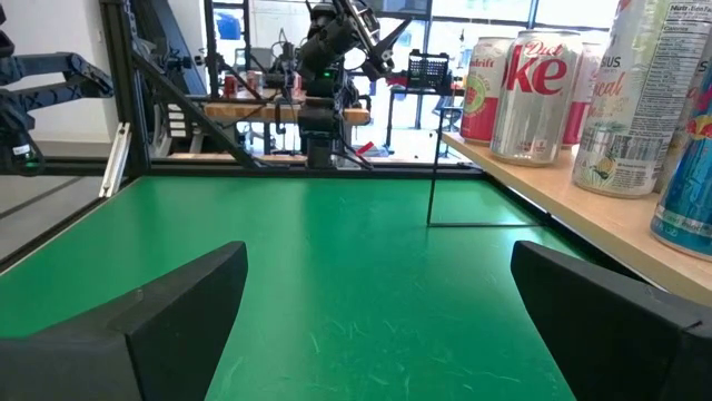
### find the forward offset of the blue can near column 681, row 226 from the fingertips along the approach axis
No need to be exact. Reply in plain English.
The remaining forward travel before the fingers are even with the blue can near column 681, row 226 is 9 centimeters.

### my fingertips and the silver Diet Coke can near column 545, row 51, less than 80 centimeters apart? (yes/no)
yes

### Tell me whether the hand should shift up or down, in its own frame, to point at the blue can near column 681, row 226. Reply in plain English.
In the gripper frame, the vertical direction toward the blue can near column 681, row 226 is down.

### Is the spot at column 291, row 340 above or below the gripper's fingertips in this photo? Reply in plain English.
In the photo, the spot at column 291, row 340 is below the gripper's fingertips.

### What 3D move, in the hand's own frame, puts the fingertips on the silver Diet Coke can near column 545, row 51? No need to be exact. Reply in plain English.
Using the gripper's own axes, the move from the fingertips to the silver Diet Coke can near column 545, row 51 is 18 centimeters right, 7 centimeters up and 28 centimeters forward.

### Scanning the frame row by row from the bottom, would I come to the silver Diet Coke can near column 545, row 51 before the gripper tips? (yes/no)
No.

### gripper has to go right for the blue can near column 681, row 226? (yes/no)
yes

